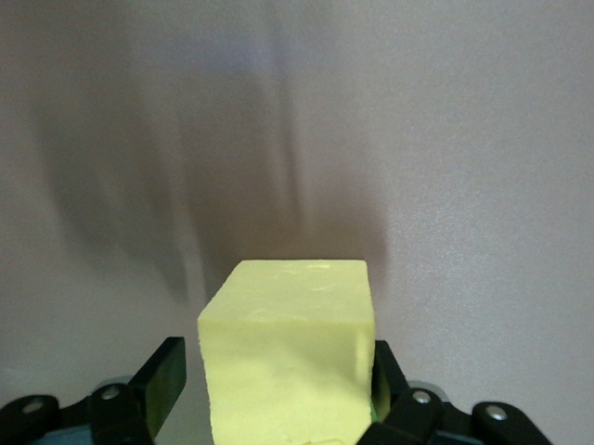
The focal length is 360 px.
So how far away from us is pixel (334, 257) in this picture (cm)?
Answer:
17.6 centimetres, roughly.
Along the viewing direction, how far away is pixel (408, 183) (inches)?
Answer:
Close to 6.4 inches.
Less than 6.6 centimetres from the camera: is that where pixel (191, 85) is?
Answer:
Nope.
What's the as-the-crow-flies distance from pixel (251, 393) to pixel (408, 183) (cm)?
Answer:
Approximately 11.0 centimetres.
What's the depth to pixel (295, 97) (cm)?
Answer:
I'd estimate 15.8 centimetres.
